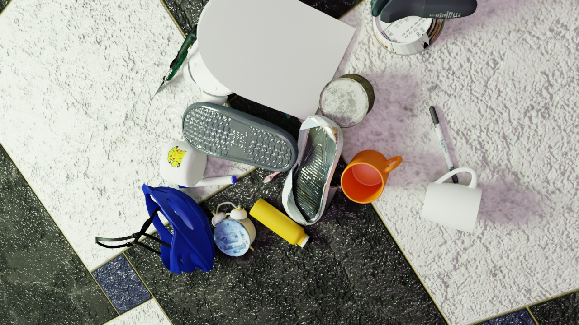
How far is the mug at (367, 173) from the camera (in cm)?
76.8
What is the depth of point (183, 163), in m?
0.870
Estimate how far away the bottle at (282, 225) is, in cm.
89.2
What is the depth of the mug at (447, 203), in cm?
74.5
